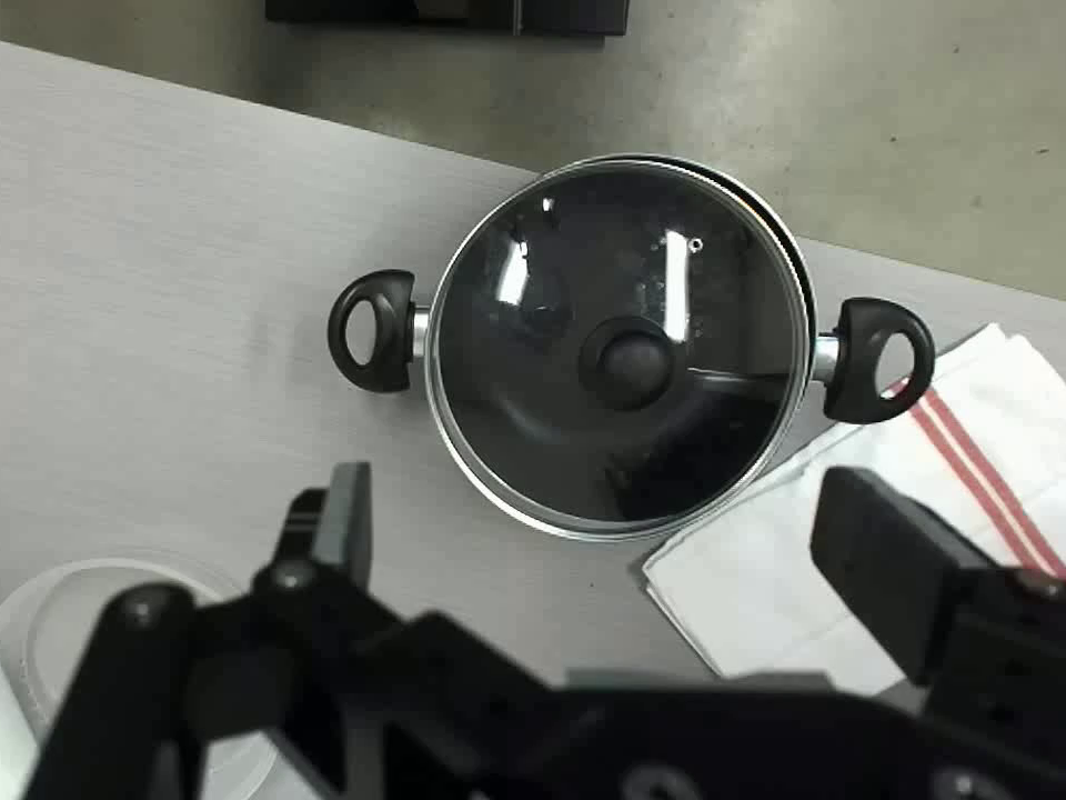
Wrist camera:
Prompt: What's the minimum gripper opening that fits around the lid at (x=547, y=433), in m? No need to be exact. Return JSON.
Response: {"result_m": 0.25}

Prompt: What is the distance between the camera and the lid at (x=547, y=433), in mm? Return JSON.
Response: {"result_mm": 616}

